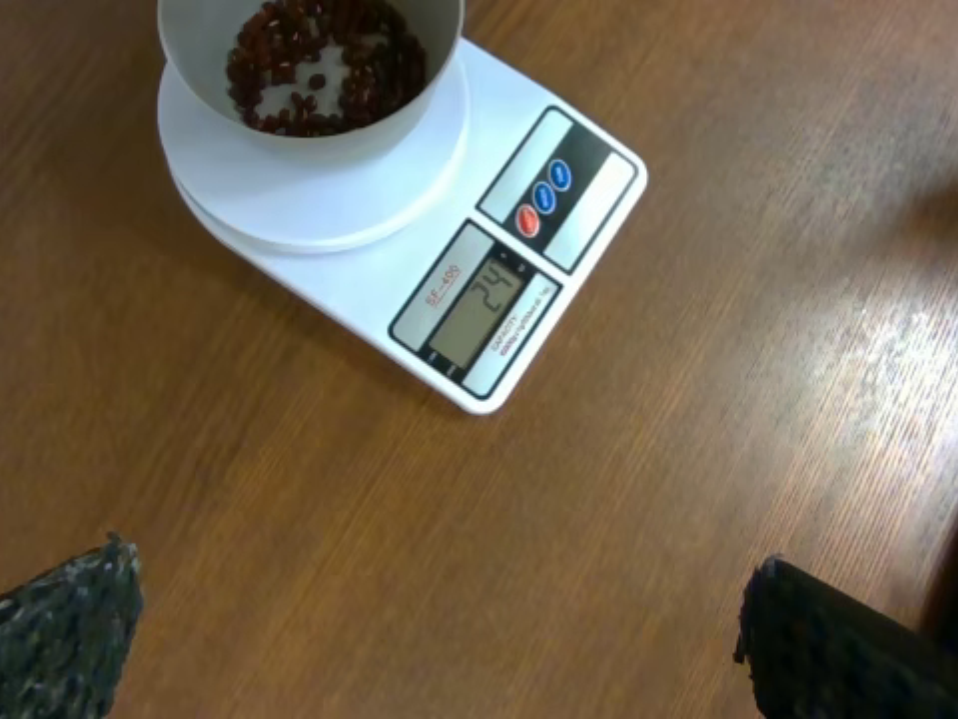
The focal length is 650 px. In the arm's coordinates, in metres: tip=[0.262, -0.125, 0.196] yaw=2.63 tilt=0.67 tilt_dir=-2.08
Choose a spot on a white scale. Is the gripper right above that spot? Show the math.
White scale: pixel (436, 238)
Spot straight below the gripper: (449, 531)
Gap right in the picture ≈ -0.007 m
Gap up in the picture ≈ 0.134 m
Picture right, in the arm's axes = (cos(yaw), sin(yaw)) = (cos(2.63), sin(2.63)) = (-0.872, 0.490)
Picture up, in the arm's axes = (-sin(yaw), cos(yaw)) = (-0.490, -0.872)
Move = gap right * picture right + gap up * picture up = -0.007 * (-0.872, 0.490) + 0.134 * (-0.490, -0.872) = (-0.060, -0.120) m
New position = tip + move = (0.262, -0.125) + (-0.060, -0.120) = (0.202, -0.245) m
Distance to move = sqrt((-0.060)^2 + (-0.120)^2) = 0.134 m
Lined up (within 0.02 m)? 0.134 >= 0.02, so no
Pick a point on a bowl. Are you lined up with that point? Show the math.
Bowl: pixel (204, 38)
Spot straight below the gripper: (449, 531)
Gap right in the picture ≈ -0.106 m
Gap up in the picture ≈ 0.207 m
Picture right, in the arm's axes = (cos(yaw), sin(yaw)) = (cos(2.63), sin(2.63)) = (-0.872, 0.490)
Picture up, in the arm's axes = (-sin(yaw), cos(yaw)) = (-0.490, -0.872)
Move = gap right * picture right + gap up * picture up = -0.106 * (-0.872, 0.490) + 0.207 * (-0.490, -0.872) = (-0.009, -0.232) m
New position = tip + move = (0.262, -0.125) + (-0.009, -0.232) = (0.253, -0.357) m
Distance to move = sqrt((-0.009)^2 + (-0.232)^2) = 0.232 m
Lined up (within 0.02 m)? 0.232 >= 0.02, so no
